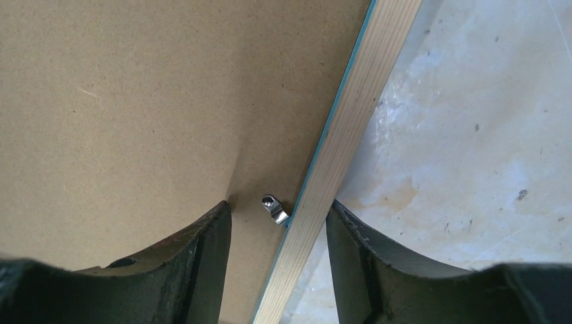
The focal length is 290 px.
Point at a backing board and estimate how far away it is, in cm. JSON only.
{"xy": [149, 101], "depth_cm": 13.7}
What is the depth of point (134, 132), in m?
0.145
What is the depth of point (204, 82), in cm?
13.0
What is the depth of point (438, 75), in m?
0.121
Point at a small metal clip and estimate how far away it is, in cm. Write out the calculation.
Position in the image: (275, 208)
Edge pixels: (265, 195), (284, 221)
Apparent size = √((284 - 265)² + (221 - 195)²) = 32 px
Physical size ≈ 1.7 cm
Distance = focal length × physical size / apparent size = 290 × 1.7 / 32 = 15.4 cm
